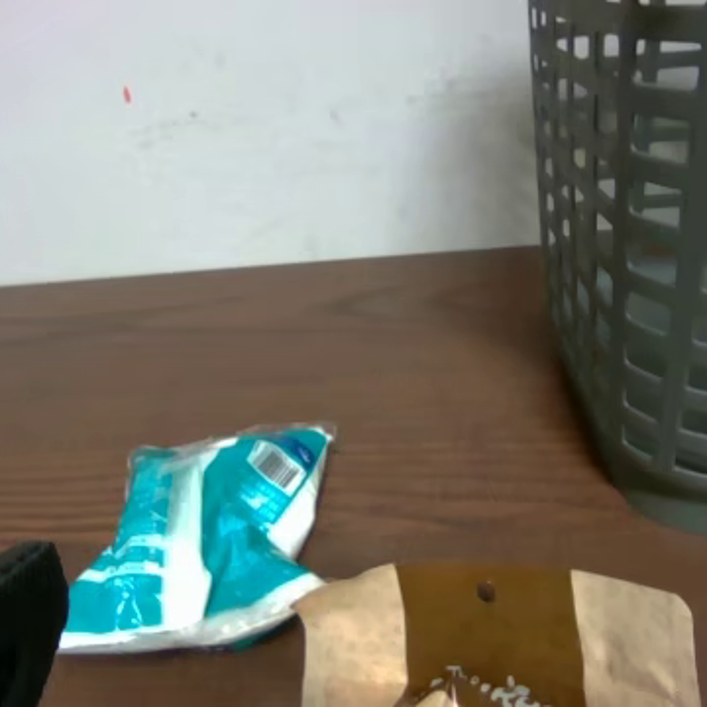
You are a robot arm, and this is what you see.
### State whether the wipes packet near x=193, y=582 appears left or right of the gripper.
Going by the photo, left.

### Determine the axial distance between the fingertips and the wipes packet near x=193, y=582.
Something like 12.0 centimeters.

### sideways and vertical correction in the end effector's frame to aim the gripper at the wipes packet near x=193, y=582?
Move the gripper 6.9 centimeters left and 12.4 centimeters down.

